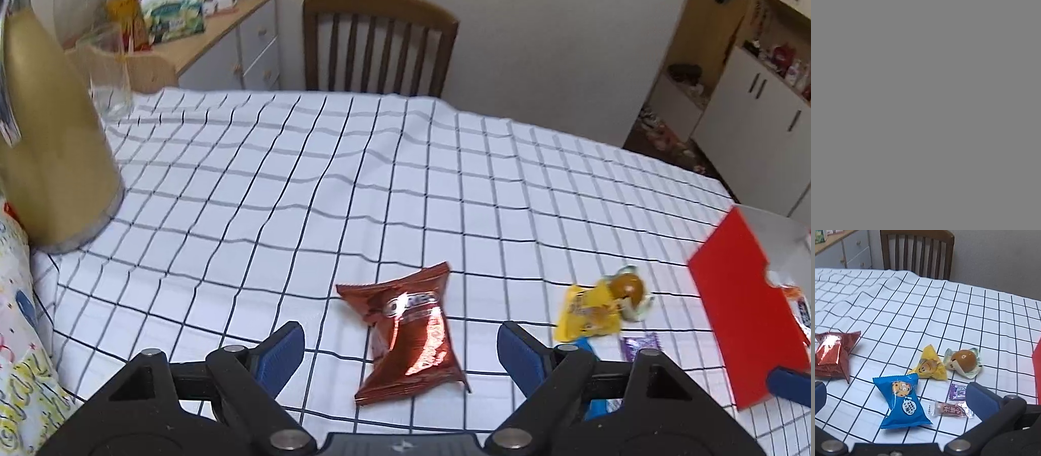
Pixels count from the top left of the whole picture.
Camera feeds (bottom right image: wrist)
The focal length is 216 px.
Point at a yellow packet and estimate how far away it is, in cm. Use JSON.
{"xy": [930, 366], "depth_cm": 32.1}
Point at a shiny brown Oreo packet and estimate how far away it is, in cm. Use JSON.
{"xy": [834, 355], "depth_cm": 32.3}
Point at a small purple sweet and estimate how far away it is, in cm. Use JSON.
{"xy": [956, 391], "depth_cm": 30.6}
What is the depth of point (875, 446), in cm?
5.7
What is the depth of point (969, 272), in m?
1.154
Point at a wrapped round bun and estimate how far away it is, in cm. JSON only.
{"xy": [963, 362], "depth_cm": 32.6}
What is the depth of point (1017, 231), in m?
0.908
